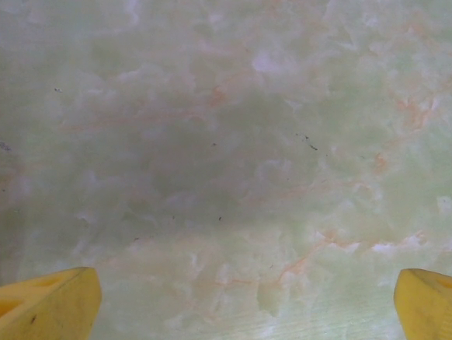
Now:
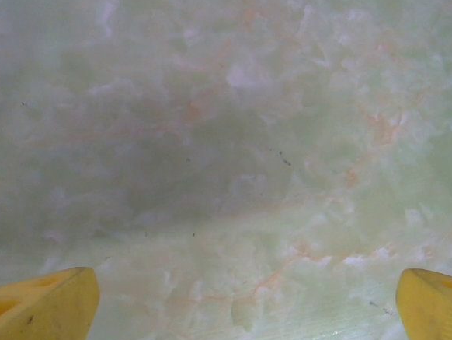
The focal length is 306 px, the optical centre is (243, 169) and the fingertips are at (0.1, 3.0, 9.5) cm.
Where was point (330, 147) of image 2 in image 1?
[357, 132]
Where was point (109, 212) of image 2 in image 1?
[137, 195]
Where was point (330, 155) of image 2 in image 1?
[358, 141]
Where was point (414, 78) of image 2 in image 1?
[447, 61]
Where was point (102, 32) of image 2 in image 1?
[130, 19]
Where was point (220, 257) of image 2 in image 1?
[247, 242]
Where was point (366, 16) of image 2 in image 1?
out of view
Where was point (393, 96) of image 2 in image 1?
[424, 80]
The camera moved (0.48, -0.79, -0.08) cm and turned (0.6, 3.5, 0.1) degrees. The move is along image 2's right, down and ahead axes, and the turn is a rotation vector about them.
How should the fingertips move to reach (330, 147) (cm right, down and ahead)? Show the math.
Same point in image 1: (357, 132)
Lens distortion: small
Without the rotation = (357, 132) rotated by (-0.6, -3.5, -0.1) degrees = (336, 136)
Disparity in y = 136 - 147 = -11 px
Pixels from centre = 136 - 169 = -33 px
Depth = (focal length * move down - pixels from centre * move ahead) / disparity = (306 * (-0.79) - (-33) * (-0.08)) / (-11) = (-241.74 - 2.64) / (-11) = -244.38 / (-11) = 22.2 cm
Right of the camera = (x - centre x) * depth / focal length = (330 - 243) * 22.2 / 306 = 6.3 cm
Down from the camera = (y - centre y) * depth / focal length = (147 - 169) * 22.2 / 306 = -1.6 cm
From the fingertips = (right, down, depth) - fingertips = (6.3, -1.6, 22.2) - (0.1, 3.0, 9.5) = (6.2, -4.6, 12.7) cm
Is that point where the fingertips would close? no
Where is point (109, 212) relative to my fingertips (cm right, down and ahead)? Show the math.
Same point in image 1: (137, 195)
Lens distortion: small
Without the rotation = (137, 195) rotated by (-0.6, -3.5, -0.1) degrees = (116, 199)
Disparity in y = 199 - 212 = -13 px
Pixels from centre = 199 - 169 = 30 px
Depth = (focal length * move down - pixels from centre * move ahead) / disparity = (306 * (-0.79) - 30 * (-0.08)) / (-13) = (-241.74 - (-2.4)) / (-13) = -239.34 / (-13) = 18.4 cm
Right of the camera = (x - centre x) * depth / focal length = (109 - 243) * 18.4 / 306 = -8.1 cm
Down from the camera = (y - centre y) * depth / focal length = (212 - 169) * 18.4 / 306 = 2.6 cm
From the fingertips = (right, down, depth) - fingertips = (-8.1, 2.6, 18.4) - (0.1, 3.0, 9.5) = (-8.2, -0.4, 8.9) cm
Is that point where the fingertips would close? no
